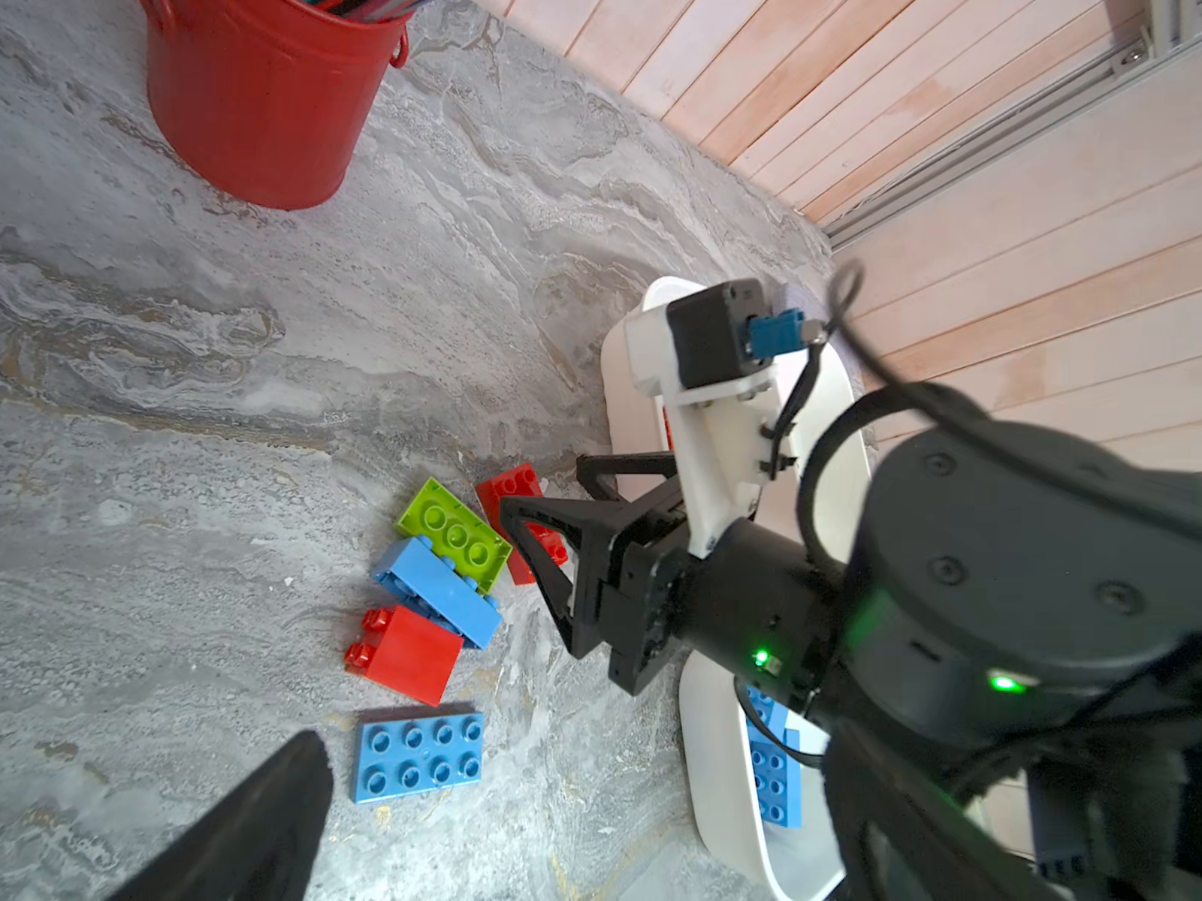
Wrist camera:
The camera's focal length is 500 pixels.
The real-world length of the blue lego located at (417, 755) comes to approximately 6.3 centimeters.
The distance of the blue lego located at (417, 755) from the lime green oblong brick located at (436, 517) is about 11.1 centimeters.
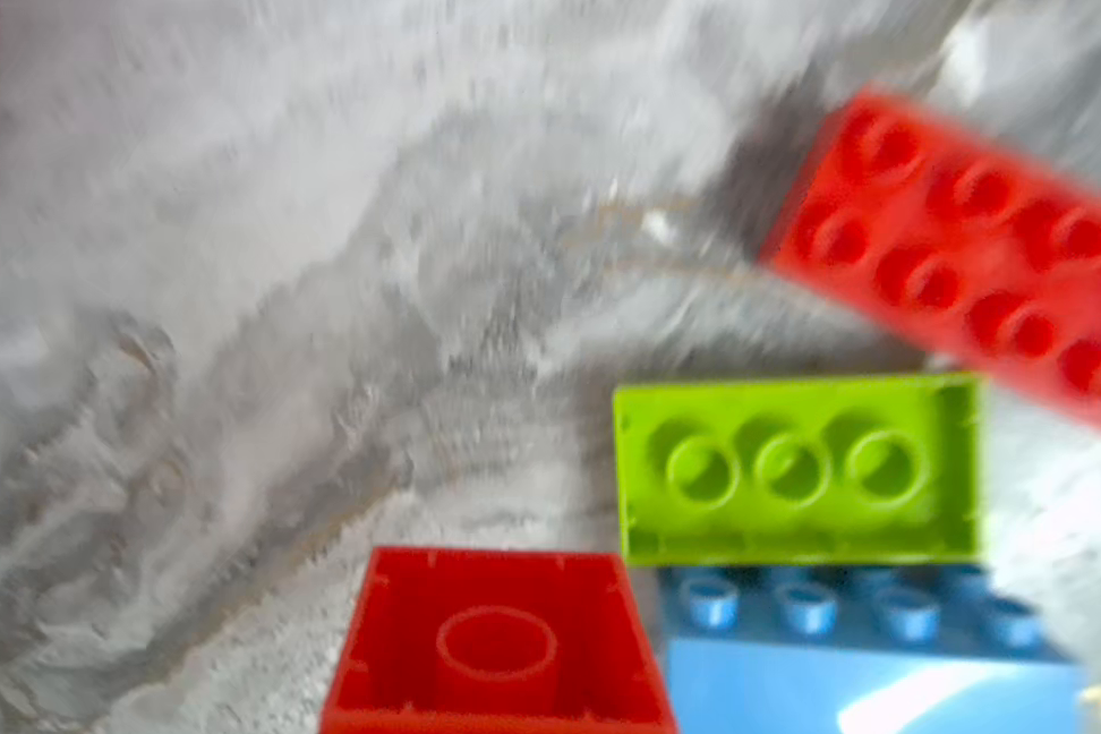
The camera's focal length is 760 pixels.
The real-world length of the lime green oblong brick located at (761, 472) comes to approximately 6.4 centimeters.
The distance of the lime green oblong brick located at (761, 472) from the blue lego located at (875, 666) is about 3.5 centimeters.
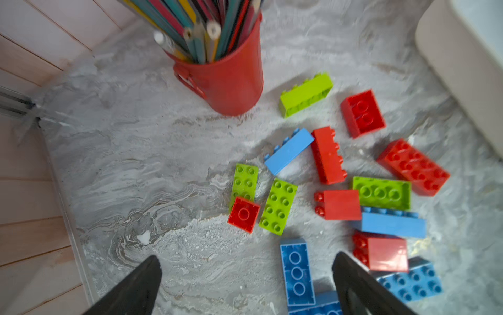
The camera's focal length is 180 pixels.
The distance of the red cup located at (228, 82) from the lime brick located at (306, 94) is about 10.3 centimeters.
